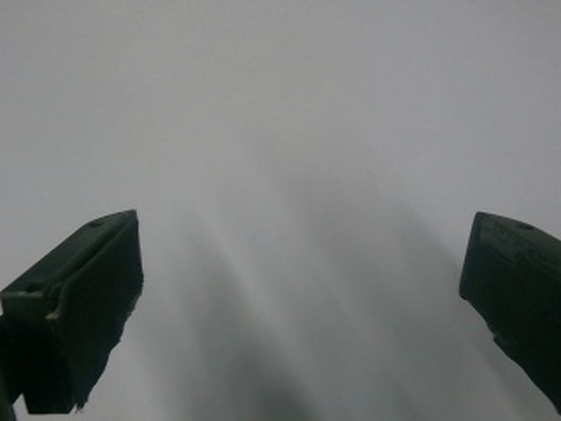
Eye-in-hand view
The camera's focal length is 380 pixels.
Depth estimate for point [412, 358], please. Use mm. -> The camera sees point [412, 358] at a depth of 133 mm.
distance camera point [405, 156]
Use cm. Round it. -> The camera sees point [405, 156] at a depth of 18 cm.
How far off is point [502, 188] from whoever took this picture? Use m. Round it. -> Point [502, 188] lies at roughly 0.17 m from the camera.
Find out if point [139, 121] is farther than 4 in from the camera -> yes
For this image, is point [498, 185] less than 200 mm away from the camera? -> yes
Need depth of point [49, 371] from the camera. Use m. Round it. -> Looking through the camera, point [49, 371] is about 0.06 m away.
